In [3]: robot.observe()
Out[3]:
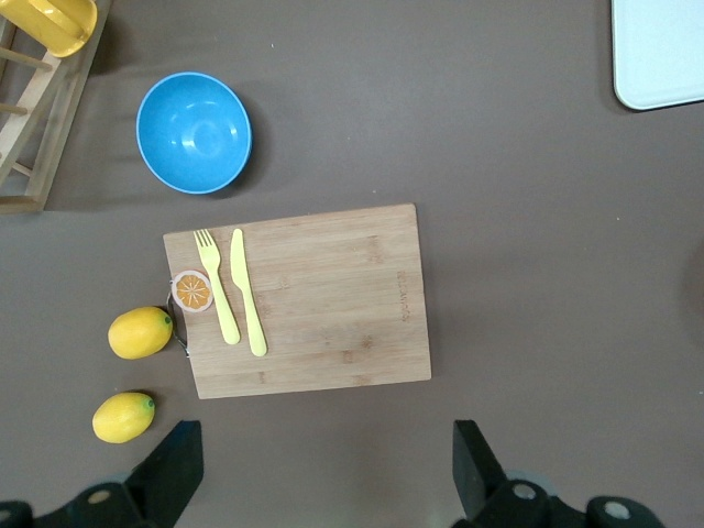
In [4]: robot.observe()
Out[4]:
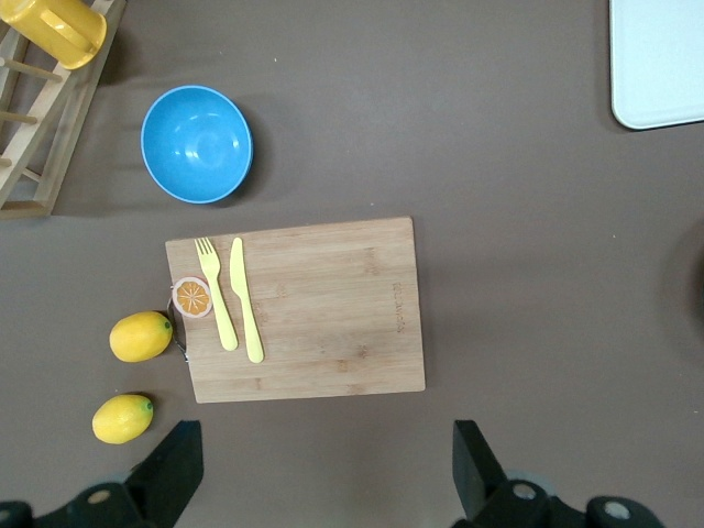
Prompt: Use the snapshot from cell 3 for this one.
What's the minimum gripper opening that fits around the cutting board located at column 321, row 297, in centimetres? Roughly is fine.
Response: 24 cm

